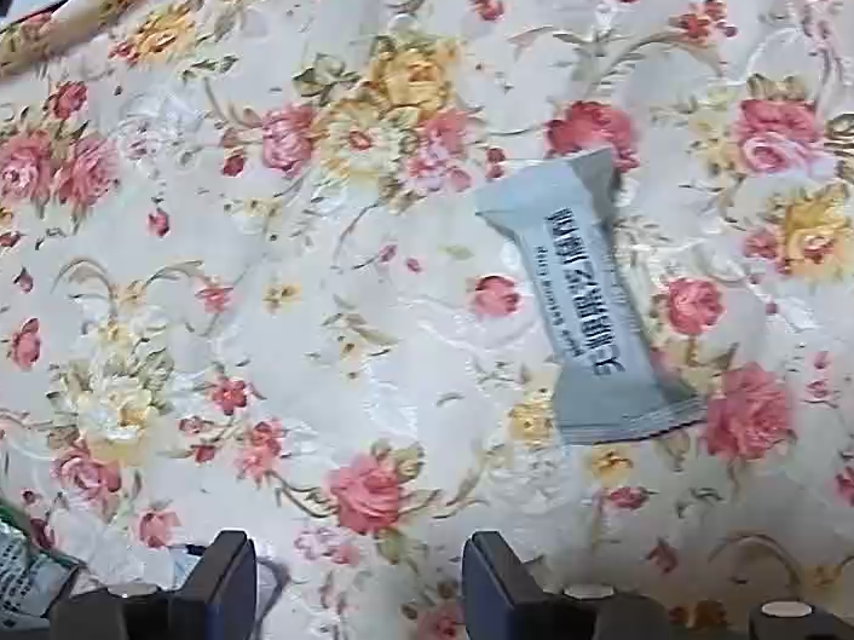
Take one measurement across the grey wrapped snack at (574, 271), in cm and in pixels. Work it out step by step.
Physical span: about 8.1 cm
Endpoints: (534, 164), (639, 441)
Span in pixels = sqrt((639 - 534)^2 + (441 - 164)^2) = 296 px
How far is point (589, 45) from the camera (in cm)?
25.5
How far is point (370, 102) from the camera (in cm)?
27.6
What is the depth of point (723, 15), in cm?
24.9
